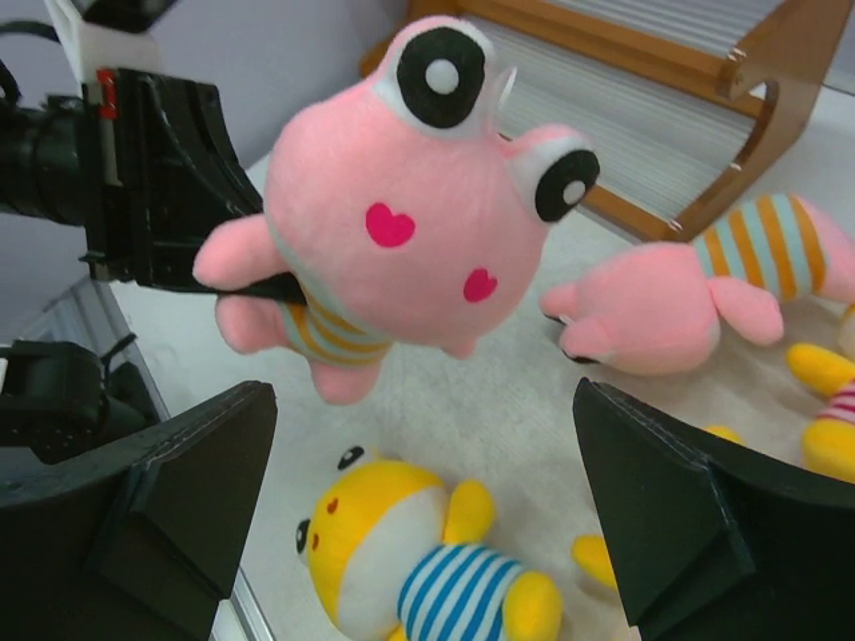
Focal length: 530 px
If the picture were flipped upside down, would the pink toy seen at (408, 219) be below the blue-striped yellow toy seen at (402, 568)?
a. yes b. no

a.

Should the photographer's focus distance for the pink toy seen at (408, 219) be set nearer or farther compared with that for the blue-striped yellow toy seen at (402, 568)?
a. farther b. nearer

b.

